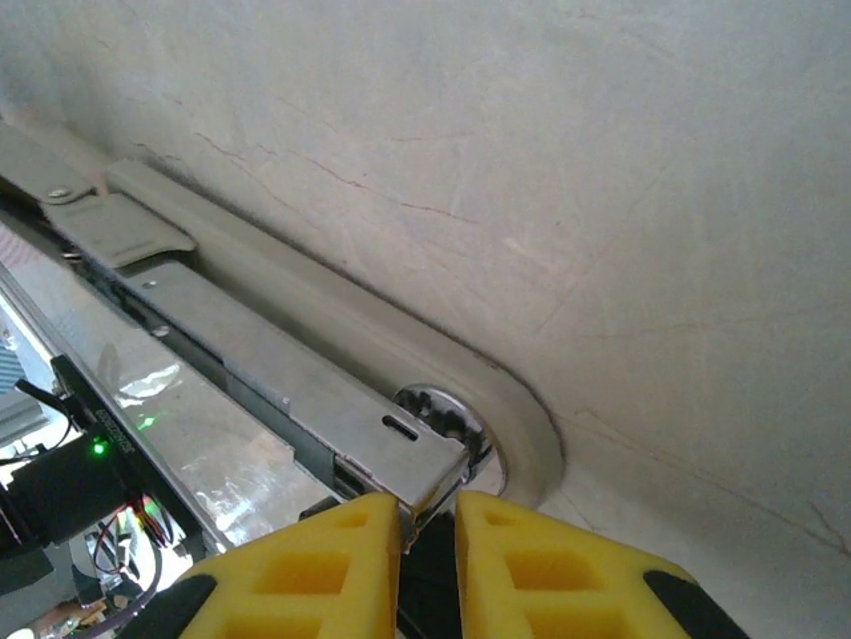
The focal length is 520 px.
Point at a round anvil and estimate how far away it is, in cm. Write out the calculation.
Pixel: (459, 420)
Edges: (412, 385), (484, 456)
Apparent size = sqrt((484 - 412)^2 + (456 - 385)^2) = 101 px
True size ≈ 1.8 cm
Distance from the camera = focal length * true size / apparent size = 520 * 1.8 / 101 = 9.3 cm
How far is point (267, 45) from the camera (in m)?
0.104
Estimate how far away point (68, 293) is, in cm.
31.2
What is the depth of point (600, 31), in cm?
6.3
